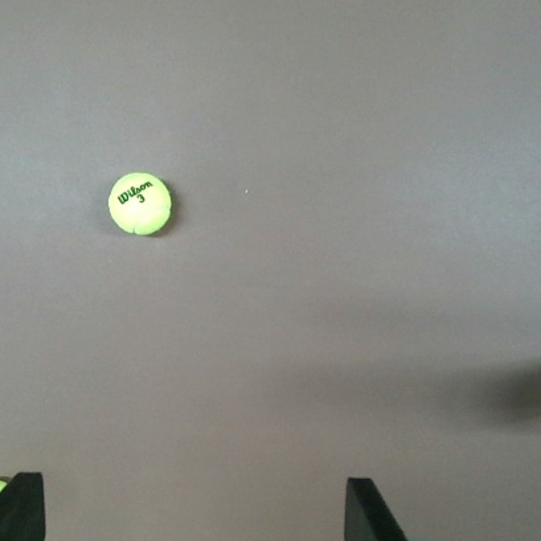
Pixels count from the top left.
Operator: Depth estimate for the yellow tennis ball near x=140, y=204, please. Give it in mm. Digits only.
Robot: 554
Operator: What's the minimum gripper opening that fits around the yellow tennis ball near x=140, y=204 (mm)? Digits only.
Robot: 68
